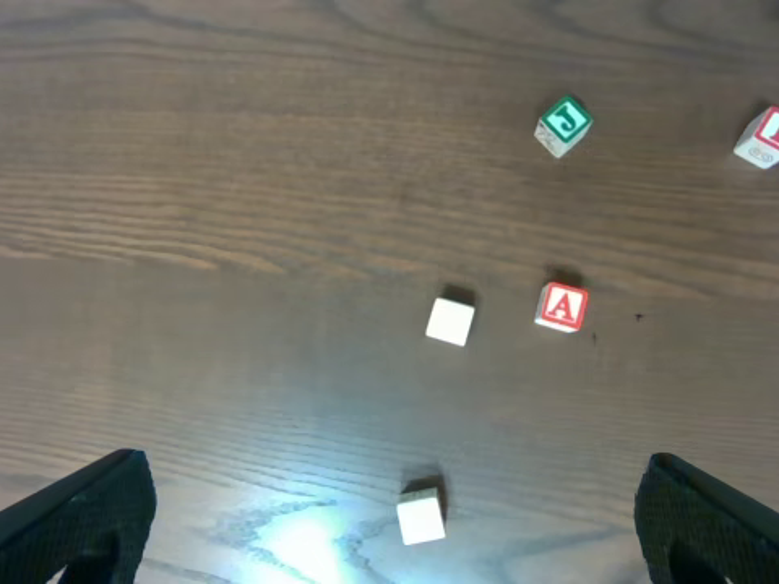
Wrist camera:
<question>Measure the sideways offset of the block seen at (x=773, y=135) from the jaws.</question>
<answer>Just about 0.29 m to the right.</answer>
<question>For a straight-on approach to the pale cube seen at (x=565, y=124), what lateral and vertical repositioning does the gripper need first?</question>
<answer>Move the gripper 0.14 m to the right and 0.01 m up.</answer>
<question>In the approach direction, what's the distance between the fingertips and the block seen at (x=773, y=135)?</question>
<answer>0.33 m ahead.</answer>
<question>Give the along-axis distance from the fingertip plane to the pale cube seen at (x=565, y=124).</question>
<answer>Roughly 0.36 m.</answer>
